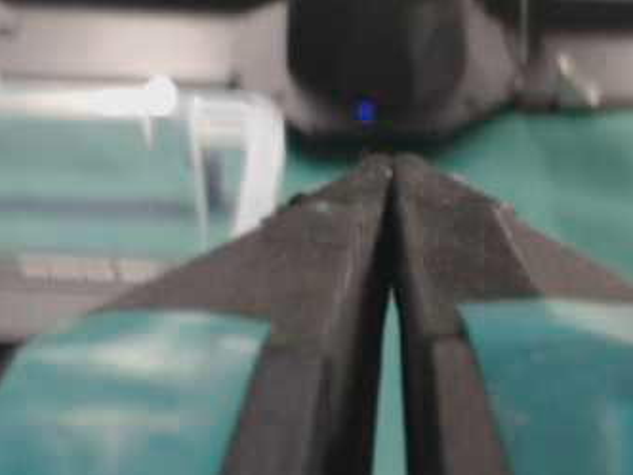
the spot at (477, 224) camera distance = 0.09 m
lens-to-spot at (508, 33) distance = 0.87 m
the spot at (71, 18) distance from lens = 0.90 m
